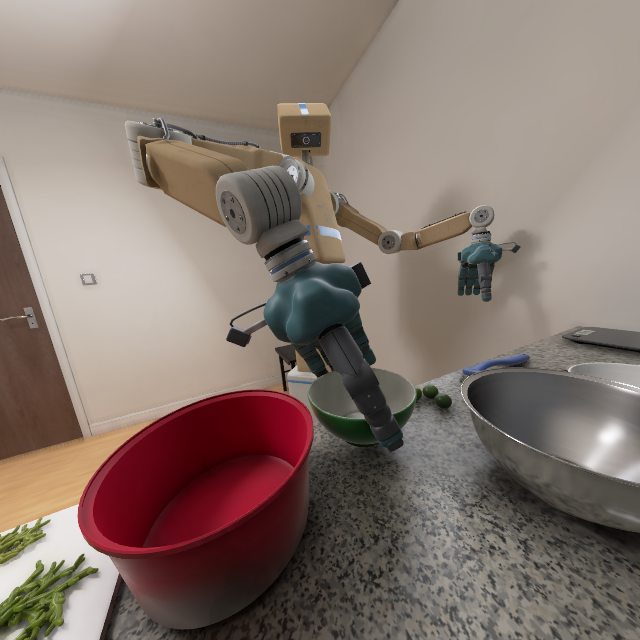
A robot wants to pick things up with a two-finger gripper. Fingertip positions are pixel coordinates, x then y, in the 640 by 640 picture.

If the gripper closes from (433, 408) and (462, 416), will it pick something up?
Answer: No

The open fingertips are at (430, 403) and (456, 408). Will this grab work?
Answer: Yes

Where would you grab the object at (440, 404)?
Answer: [[427, 403], [458, 408]]

